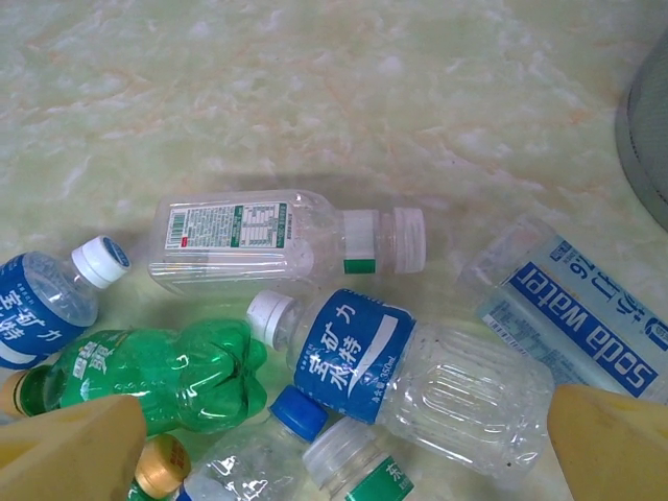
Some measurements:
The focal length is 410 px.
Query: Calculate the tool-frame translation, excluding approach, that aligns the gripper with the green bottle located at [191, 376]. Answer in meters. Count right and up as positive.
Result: [-0.076, -0.073]
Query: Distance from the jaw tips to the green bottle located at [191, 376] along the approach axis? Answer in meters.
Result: 0.092
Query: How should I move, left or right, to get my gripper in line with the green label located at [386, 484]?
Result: right
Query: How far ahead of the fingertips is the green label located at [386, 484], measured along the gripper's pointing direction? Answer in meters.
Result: 0.063
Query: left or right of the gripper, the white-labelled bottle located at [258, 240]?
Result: left
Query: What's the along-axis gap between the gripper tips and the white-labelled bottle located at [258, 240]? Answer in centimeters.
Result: 14.0
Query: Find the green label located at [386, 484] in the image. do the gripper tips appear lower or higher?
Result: higher
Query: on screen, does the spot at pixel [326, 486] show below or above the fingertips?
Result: below
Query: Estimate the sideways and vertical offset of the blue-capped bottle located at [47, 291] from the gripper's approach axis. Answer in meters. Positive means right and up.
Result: [-0.175, -0.051]
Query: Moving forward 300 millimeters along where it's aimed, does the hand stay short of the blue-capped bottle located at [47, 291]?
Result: no
